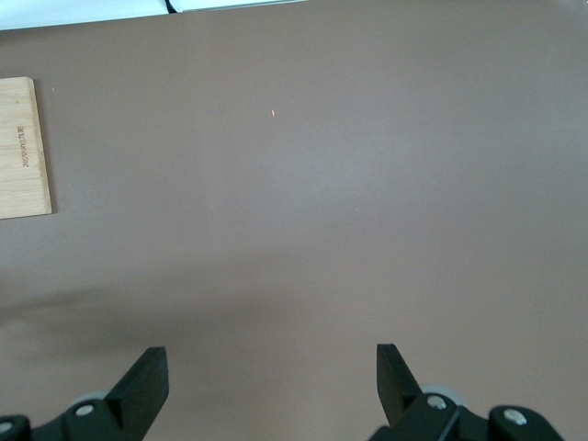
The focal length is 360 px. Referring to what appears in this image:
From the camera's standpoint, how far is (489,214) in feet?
2.151

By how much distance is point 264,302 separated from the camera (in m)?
0.649

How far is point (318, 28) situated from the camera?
0.637 meters

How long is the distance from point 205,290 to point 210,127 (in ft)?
0.970

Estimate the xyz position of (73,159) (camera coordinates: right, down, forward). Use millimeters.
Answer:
(-401, -112, 633)

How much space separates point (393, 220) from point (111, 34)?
1.994 feet

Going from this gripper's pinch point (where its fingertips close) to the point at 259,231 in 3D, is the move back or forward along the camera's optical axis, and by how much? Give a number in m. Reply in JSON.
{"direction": "forward", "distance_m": 0.482}

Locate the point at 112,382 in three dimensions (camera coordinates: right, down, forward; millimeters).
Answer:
(-335, 294, 643)

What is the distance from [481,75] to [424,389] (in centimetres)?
59.2

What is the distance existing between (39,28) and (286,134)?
18.72 inches

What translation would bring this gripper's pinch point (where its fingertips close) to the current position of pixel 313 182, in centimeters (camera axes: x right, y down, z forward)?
(4.2, -13.1, 48.2)

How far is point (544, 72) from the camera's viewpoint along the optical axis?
2.131 ft

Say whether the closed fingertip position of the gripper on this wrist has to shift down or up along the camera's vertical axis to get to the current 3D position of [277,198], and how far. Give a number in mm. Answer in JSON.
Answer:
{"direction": "up", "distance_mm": 101}

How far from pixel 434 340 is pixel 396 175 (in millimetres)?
314

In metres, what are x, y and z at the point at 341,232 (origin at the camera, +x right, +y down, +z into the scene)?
(0.082, 0.020, 0.650)

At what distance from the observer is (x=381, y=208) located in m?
0.650

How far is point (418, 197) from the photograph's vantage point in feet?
2.138

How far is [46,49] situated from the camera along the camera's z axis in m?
0.626

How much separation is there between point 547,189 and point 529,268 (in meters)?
0.151

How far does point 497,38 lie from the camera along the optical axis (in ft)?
2.117

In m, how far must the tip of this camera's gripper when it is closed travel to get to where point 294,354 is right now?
0.523

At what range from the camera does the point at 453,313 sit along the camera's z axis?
0.659 meters
